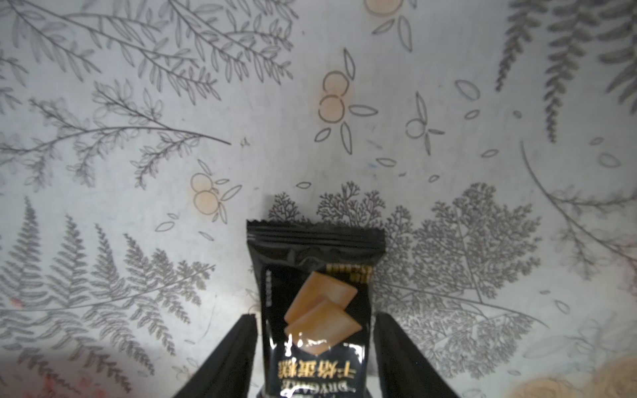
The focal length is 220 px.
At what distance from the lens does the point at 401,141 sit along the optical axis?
8.2 cm

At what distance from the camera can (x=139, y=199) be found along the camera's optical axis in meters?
0.09

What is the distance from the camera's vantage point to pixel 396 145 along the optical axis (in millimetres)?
82

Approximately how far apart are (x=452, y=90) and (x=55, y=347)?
0.21 metres

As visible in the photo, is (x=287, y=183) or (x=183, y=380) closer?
(x=287, y=183)

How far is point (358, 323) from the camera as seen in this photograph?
8.4 cm

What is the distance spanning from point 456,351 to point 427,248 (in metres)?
0.05

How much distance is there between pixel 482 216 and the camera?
87mm

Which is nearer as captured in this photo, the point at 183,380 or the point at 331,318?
the point at 331,318

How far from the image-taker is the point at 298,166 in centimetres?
8.6

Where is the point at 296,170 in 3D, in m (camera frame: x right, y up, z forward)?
(-0.007, 0.010, 0.086)

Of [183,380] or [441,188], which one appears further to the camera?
[183,380]

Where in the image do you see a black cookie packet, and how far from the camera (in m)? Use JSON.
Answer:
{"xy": [315, 251], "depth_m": 0.083}

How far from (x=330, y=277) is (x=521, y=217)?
77 millimetres

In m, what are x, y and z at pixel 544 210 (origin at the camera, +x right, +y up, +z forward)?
(0.088, -0.004, 0.086)

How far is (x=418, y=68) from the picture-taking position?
76 mm

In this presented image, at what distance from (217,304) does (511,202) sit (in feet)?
0.42

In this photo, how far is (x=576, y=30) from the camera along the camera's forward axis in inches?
2.80
